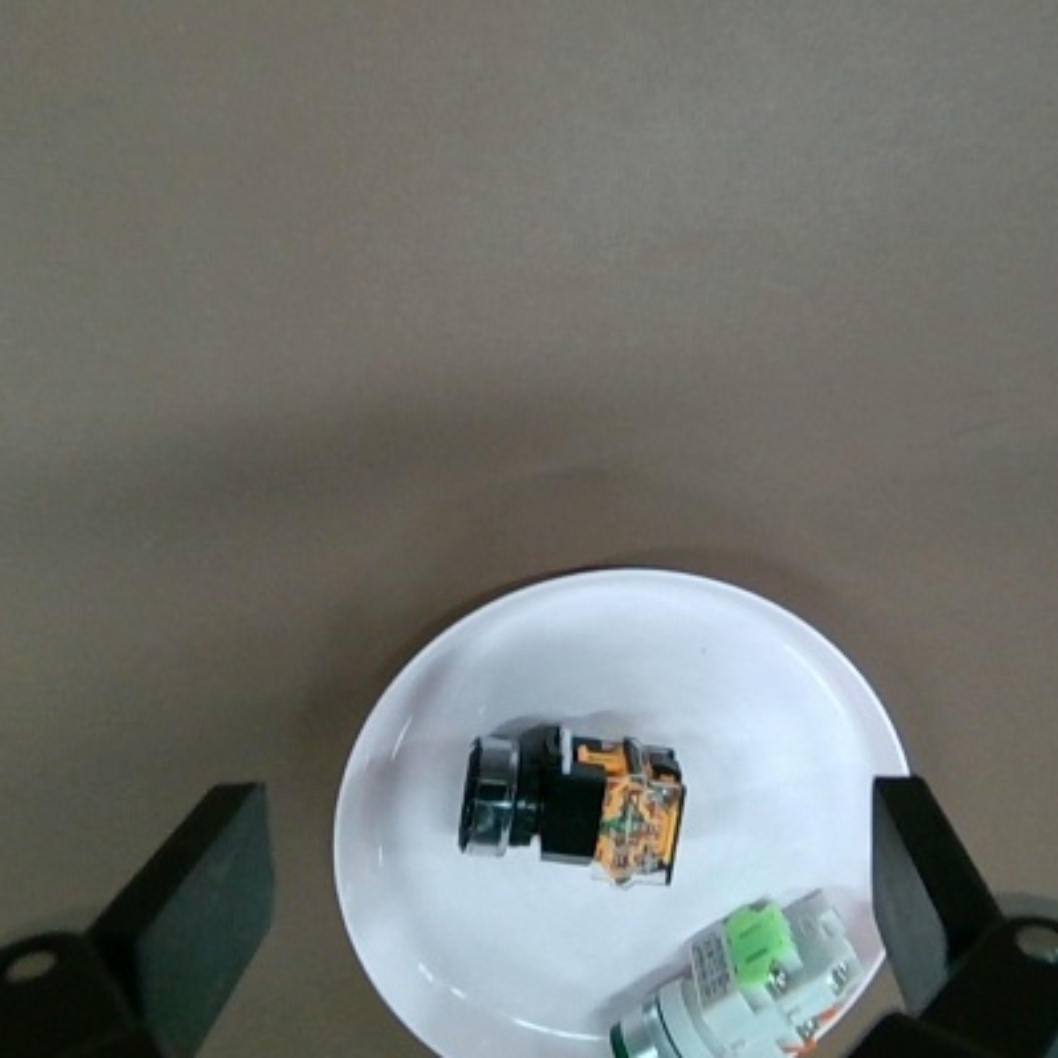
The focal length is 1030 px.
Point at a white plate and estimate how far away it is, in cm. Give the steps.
Location: (505, 958)
Edges: (338, 889), (889, 724)
Apparent size = √((889 - 338)² + (889 - 724)²) = 575 px
Physical size ≈ 18.2 cm
Distance from the camera = focal length × physical size / apparent size = 1030 × 18.2 / 575 = 32.6 cm
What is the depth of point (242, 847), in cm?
14.0
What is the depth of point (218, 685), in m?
0.327
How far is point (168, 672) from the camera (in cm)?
32.5
